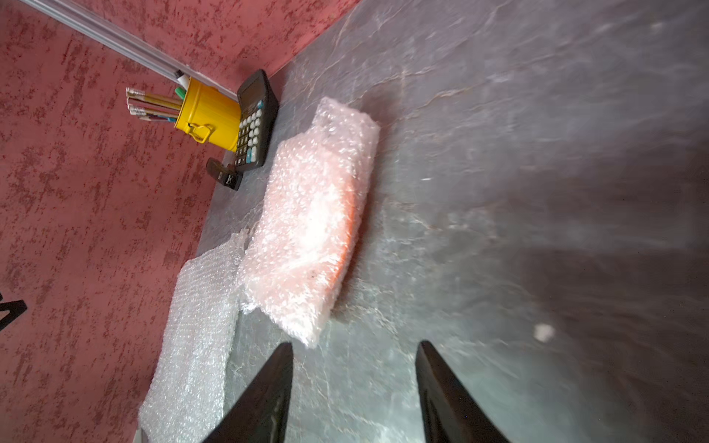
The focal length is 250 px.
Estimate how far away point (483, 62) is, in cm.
15.8
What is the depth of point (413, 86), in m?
0.198
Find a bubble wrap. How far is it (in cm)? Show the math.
Pixel: (296, 260)
Edge pixels: (275, 322), (345, 106)
Size in the image = √((345 - 275)² + (322 - 106)²) = 227 px
Real size ≈ 16.4 cm
Depth = focal length × real size / size in the image = 250 × 16.4 / 227 = 18.1 cm
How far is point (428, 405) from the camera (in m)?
0.083
